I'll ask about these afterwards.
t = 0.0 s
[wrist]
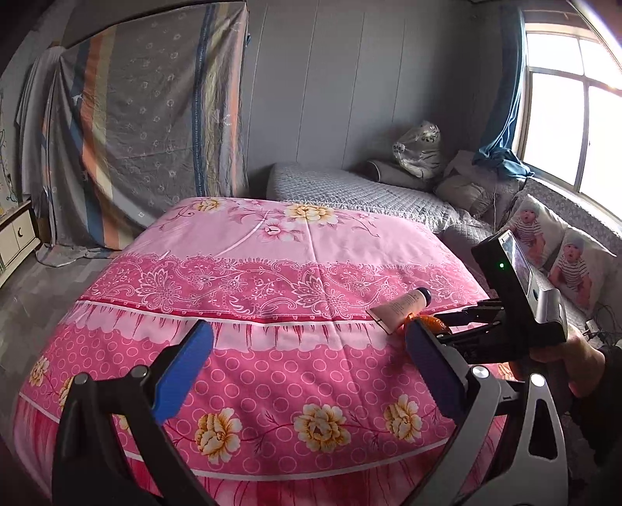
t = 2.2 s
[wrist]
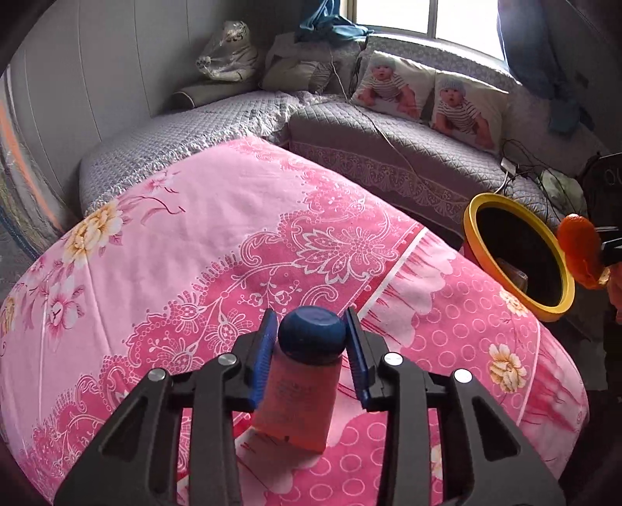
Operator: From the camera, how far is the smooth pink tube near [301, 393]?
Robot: Somewhere near 10.5 cm.
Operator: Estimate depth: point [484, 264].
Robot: Point [484, 264] sits about 26.6 cm away.
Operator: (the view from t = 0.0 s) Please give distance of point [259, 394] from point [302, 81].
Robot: Around 197.6 cm, point to point.
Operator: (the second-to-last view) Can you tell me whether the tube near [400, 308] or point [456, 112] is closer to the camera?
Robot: The tube near [400, 308] is the nearer one.
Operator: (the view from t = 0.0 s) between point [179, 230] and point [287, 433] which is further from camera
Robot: Point [179, 230], by depth.
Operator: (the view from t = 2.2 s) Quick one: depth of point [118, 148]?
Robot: 82.1 cm or so.
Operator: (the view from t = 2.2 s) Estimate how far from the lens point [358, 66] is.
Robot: 113.4 cm from the camera.
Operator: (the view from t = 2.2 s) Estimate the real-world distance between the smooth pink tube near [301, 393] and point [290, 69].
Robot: Approximately 173.8 cm.
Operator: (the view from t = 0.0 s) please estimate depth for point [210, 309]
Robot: It's roughly 27.7 cm from the lens.
